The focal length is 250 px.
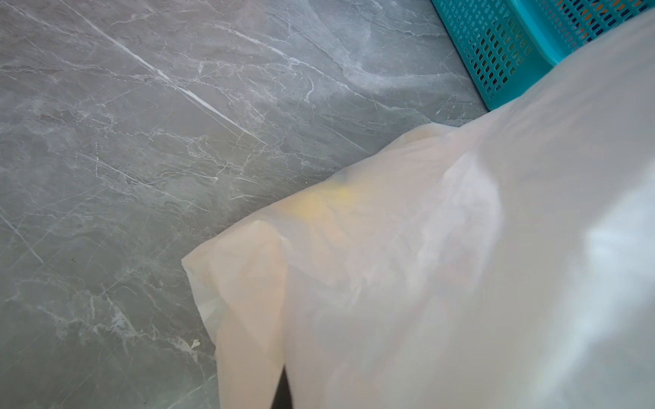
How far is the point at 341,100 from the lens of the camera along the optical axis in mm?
346

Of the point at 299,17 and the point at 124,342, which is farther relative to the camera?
the point at 299,17

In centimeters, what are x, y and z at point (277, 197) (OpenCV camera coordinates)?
(-5.7, -0.7, 27.9)

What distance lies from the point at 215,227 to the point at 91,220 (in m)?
0.120

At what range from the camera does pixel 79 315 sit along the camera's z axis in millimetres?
204

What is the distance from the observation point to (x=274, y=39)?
362mm

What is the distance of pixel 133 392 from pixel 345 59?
428mm

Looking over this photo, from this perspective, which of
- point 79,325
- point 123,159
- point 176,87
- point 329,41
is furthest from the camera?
point 329,41

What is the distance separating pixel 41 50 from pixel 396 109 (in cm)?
45.5

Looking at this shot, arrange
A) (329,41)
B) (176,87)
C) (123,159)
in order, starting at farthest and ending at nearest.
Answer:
(329,41) > (176,87) > (123,159)

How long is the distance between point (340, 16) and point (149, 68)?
289 mm

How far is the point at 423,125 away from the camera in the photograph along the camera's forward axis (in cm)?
35.8

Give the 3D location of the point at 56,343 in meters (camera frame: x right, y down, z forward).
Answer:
(-0.229, 0.110, 0.194)

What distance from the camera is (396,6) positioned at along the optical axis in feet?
1.450

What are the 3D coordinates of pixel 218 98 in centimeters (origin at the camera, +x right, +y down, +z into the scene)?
(-13.8, -12.4, 30.9)

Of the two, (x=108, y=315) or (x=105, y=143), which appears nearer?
(x=108, y=315)

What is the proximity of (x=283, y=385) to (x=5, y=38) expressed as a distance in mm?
499

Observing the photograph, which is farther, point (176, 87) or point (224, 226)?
point (176, 87)

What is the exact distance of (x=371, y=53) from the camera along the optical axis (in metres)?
0.389

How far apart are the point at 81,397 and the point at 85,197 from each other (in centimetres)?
16.7

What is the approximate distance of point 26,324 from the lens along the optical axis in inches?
7.61

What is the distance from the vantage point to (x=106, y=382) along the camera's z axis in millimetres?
193

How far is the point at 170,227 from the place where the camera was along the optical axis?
0.245 meters
